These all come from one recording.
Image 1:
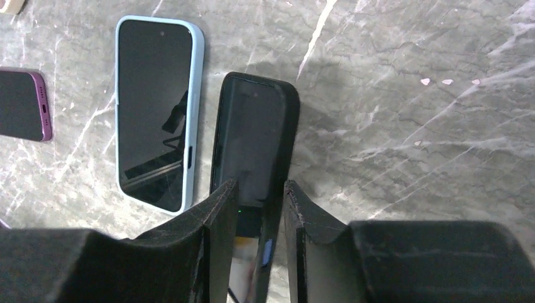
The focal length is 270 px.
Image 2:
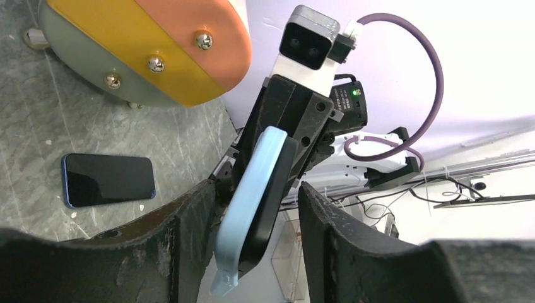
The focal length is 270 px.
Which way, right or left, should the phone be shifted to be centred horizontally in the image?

right

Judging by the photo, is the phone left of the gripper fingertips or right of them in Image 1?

left

